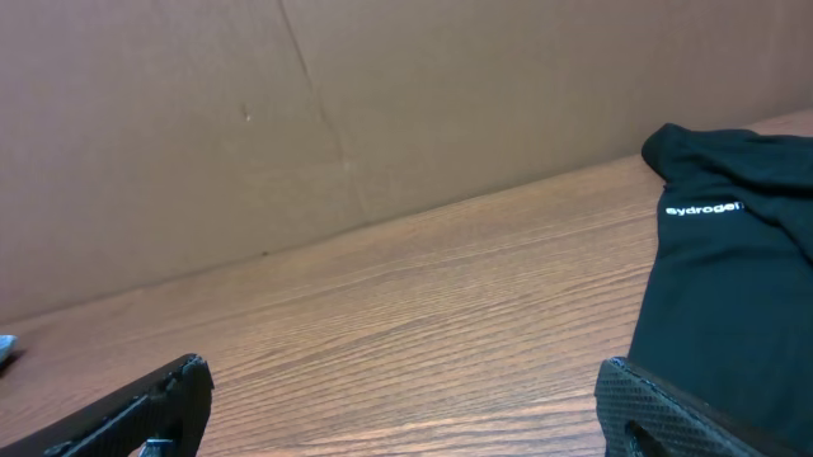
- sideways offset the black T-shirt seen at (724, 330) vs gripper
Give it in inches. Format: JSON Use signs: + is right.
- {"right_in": 8.9}
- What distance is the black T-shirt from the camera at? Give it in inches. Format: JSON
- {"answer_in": 11.4}
